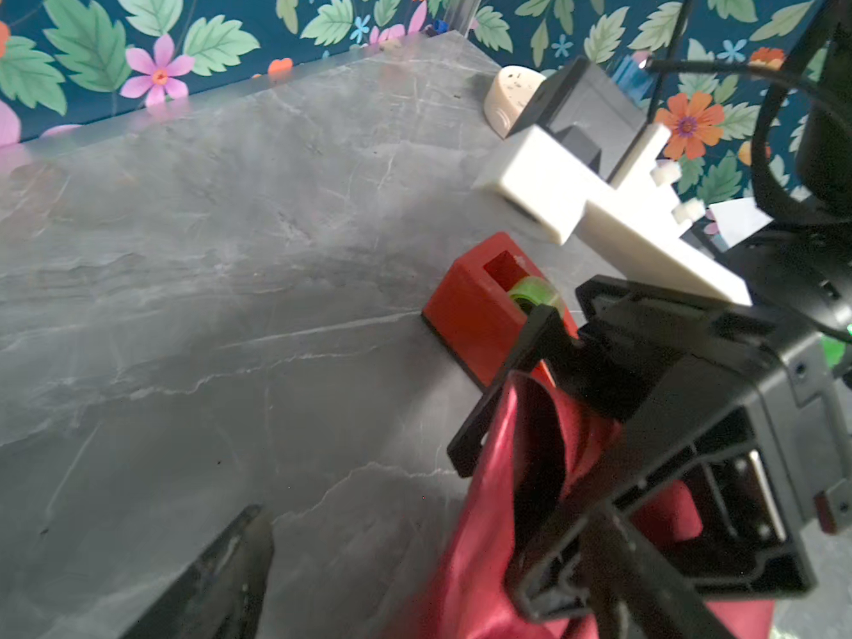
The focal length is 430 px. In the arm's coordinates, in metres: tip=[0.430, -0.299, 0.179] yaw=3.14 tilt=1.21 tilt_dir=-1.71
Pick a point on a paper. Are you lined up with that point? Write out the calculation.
Paper: at (482, 560)
Where the gripper would land if lowered straight down: (317, 617)
Gap right in the picture ≈ 0.024 m
Gap up in the picture ≈ 0.000 m
Picture right, in the arm's axes = (cos(yaw), sin(yaw)) = (cos(3.14), sin(3.14)) = (-1.000, 0.002)
Picture up, in the arm's axes = (-sin(yaw), cos(yaw)) = (-0.002, -1.000)
Move = gap right × picture right + gap up × picture up = 0.024 × (-1.000, 0.002) + 0.000 × (-0.002, -1.000) = (-0.024, 0.000) m
Goal = tip + move = (0.430, -0.299) + (-0.024, 0.000) = (0.406, -0.299) m
Distance to move = √((-0.024)² + 0.000²) = 0.024 m
Lined up (within 0.02 m)? 0.024 ≥ 0.02, so no
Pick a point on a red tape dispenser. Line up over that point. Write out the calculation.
Red tape dispenser: at (475, 307)
Where the gripper would land if lowered straight down: (317, 617)
Gap right in the picture ≈ 0.070 m
Gap up in the picture ≈ 0.152 m
Picture right, in the arm's axes = (cos(yaw), sin(yaw)) = (cos(3.14), sin(3.14)) = (-1.000, 0.002)
Picture up, in the arm's axes = (-sin(yaw), cos(yaw)) = (-0.002, -1.000)
Move = gap right × picture right + gap up × picture up = 0.070 × (-1.000, 0.002) + 0.152 × (-0.002, -1.000) = (-0.070, -0.152) m
Goal = tip + move = (0.430, -0.299) + (-0.070, -0.152) = (0.360, -0.451) m
Distance to move = √((-0.070)² + (-0.152)²) = 0.167 m
Lined up already (within 0.02 m)? 0.167 ≥ 0.02, so no
